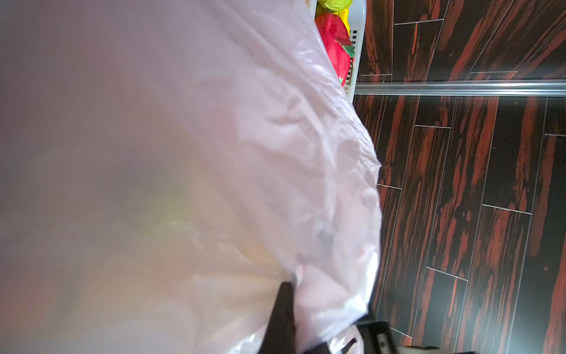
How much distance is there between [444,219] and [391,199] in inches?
6.55

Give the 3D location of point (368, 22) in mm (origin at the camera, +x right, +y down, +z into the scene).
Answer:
(204, -391, 528)

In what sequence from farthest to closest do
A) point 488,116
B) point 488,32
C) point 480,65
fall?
point 488,116 → point 480,65 → point 488,32

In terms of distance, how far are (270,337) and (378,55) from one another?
76.6 centimetres

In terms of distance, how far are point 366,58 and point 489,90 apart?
1.323 ft

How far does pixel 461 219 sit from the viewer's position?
0.635 meters

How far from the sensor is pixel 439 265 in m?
0.644

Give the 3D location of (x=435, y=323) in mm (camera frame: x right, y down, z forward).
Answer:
(457, 425, 631)

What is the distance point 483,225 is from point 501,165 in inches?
7.15

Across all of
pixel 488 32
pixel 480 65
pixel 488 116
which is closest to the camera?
pixel 488 32

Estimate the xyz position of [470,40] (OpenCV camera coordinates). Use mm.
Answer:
(454, -333, 504)

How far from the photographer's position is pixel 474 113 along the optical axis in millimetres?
659

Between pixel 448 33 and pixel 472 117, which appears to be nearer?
pixel 448 33

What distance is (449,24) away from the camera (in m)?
0.478

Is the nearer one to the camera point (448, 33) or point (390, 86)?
point (448, 33)

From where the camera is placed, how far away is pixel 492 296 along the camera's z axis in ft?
1.910

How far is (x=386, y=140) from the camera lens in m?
0.760

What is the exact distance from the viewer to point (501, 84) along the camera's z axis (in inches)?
24.34

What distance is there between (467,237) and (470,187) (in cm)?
14.9

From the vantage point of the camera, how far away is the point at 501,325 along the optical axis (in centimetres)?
56.8

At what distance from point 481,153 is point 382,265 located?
470 millimetres

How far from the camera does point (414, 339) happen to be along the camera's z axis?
0.649 m

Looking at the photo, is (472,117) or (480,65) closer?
(480,65)
